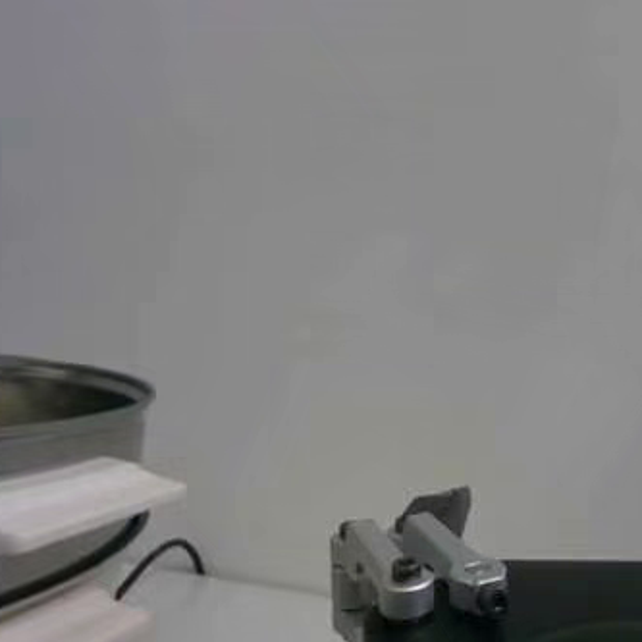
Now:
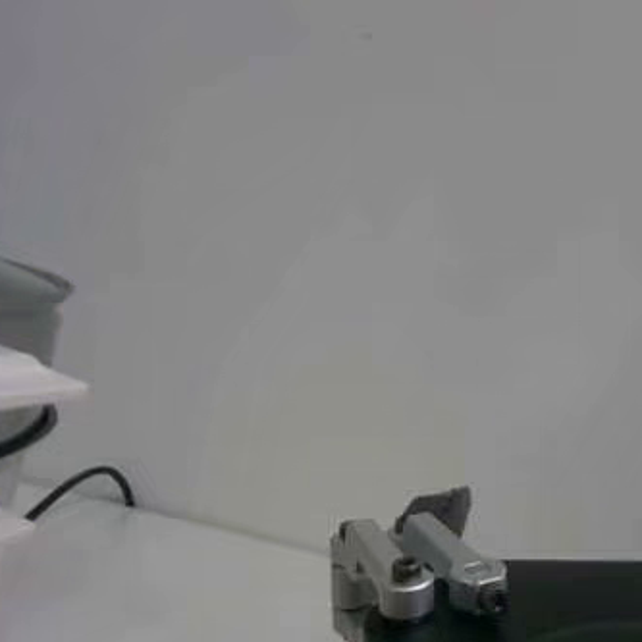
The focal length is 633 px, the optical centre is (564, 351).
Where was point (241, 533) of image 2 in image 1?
[304, 591]
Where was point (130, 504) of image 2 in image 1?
[199, 572]
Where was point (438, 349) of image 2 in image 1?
[475, 404]
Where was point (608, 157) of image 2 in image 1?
[620, 210]
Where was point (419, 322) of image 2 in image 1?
[455, 380]
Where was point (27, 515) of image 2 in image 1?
[118, 592]
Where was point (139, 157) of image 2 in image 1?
[187, 248]
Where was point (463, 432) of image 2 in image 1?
[505, 481]
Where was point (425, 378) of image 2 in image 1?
[465, 432]
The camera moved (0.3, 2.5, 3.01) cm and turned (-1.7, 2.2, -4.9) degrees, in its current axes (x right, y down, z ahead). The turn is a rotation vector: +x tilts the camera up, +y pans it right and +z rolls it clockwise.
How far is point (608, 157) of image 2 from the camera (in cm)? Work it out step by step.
Match in image 1: (620, 210)
Lens distortion: small
Without the rotation = (620, 210) rotated by (1.7, -2.2, 4.9) degrees = (609, 195)
Shift in y = 195 - 157 = 38 px
Pixels from centre = 195 - 351 = -156 px
Depth = (focal length * move down - pixels from centre * move ahead) / shift = (633 * 2.5 - (-156) * 3.01) / 38 = (1582.5 - (-469.56)) / 38 = 2052.06 / 38 = 54.0 cm
